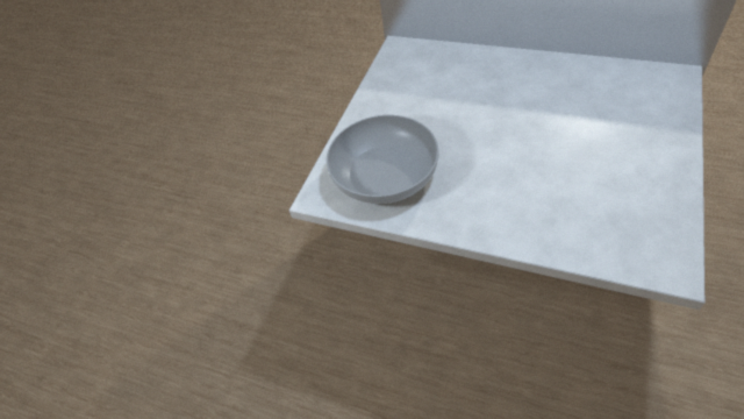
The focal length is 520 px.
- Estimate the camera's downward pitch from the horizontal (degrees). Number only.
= 51
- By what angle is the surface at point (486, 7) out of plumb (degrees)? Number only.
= 0
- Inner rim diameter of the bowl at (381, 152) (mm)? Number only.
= 241
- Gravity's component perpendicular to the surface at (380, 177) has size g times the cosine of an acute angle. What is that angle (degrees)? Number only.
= 0
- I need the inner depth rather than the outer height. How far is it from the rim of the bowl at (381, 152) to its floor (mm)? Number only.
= 58
